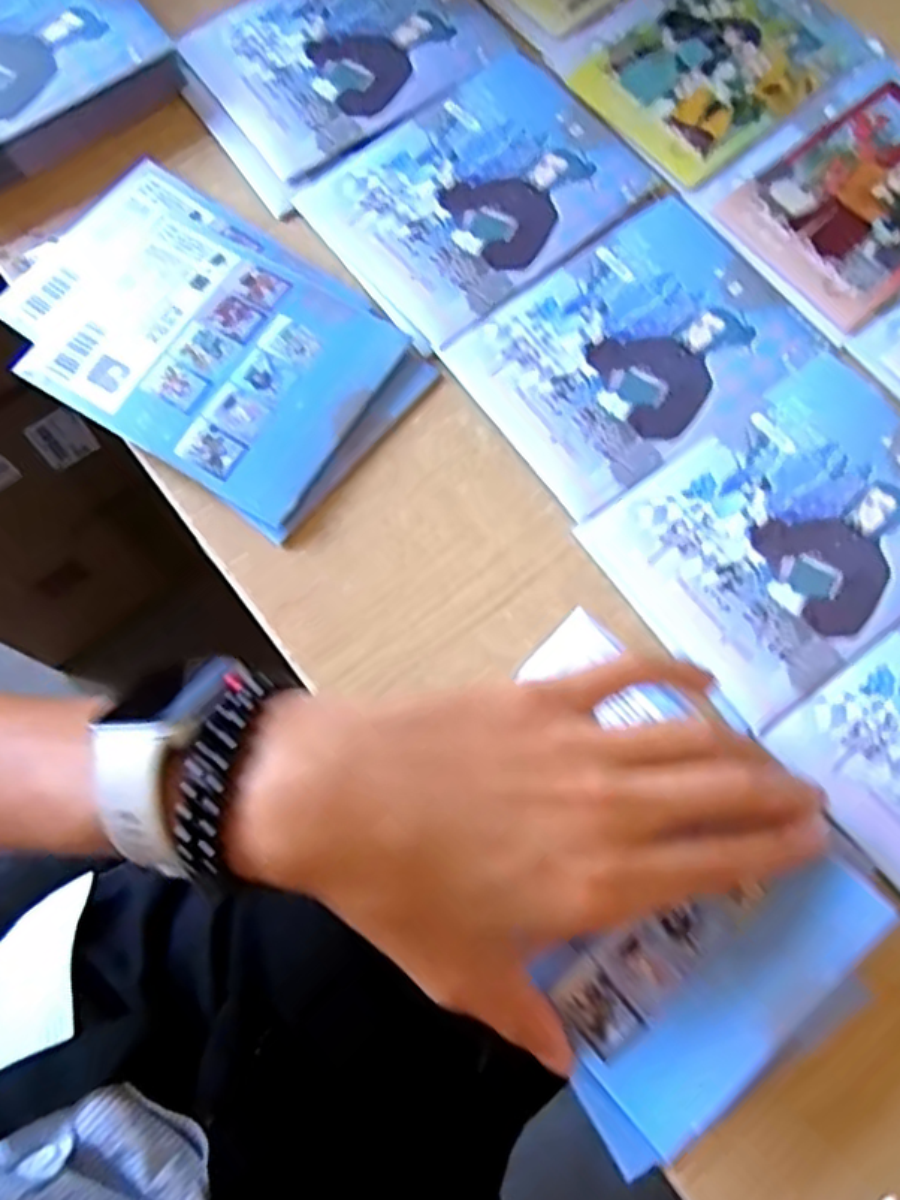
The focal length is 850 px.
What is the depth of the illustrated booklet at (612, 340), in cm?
38.5
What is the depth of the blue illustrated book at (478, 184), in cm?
40.9
